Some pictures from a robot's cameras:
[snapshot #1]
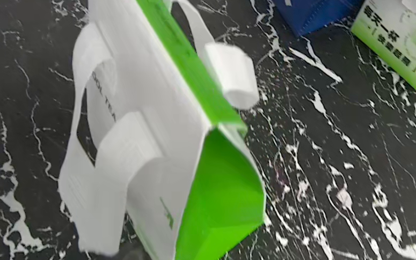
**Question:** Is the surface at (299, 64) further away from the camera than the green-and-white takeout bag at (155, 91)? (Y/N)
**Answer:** Y

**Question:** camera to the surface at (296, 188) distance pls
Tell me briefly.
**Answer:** Roughly 0.395 metres from the viewpoint.

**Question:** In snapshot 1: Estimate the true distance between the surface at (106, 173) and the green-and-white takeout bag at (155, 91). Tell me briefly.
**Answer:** It's about 0.052 metres.

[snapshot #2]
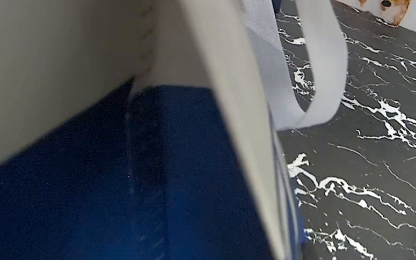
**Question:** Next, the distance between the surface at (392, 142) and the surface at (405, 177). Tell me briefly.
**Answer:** It's about 0.043 metres.

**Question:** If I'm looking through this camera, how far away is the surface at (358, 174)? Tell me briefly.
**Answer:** Approximately 0.340 metres.

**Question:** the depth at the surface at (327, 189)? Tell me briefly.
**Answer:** 0.326 metres.

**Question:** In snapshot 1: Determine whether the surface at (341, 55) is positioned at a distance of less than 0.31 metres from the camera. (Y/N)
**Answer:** N

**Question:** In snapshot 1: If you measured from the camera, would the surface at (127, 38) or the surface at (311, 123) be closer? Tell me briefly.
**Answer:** The surface at (127, 38), by the look of it.

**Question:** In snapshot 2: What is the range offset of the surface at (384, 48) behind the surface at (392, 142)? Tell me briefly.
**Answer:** By about 0.132 metres.

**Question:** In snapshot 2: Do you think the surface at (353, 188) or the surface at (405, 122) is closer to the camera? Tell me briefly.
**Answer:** Closer: the surface at (353, 188)

